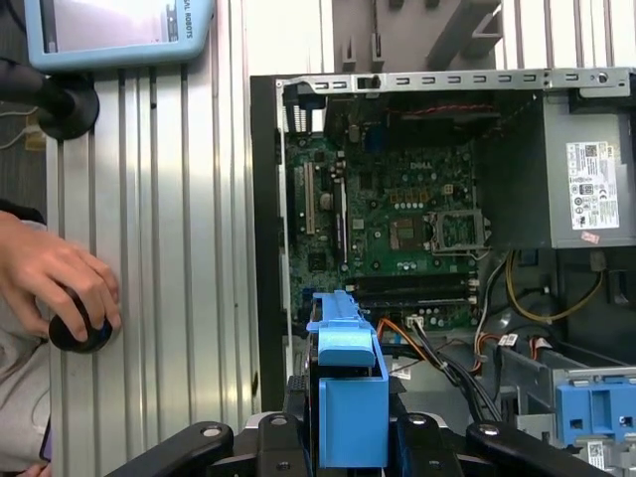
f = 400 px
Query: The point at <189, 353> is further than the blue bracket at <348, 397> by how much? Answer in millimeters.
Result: 374
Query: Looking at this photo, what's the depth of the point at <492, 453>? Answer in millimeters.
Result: 102
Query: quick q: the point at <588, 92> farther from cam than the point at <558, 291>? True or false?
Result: false
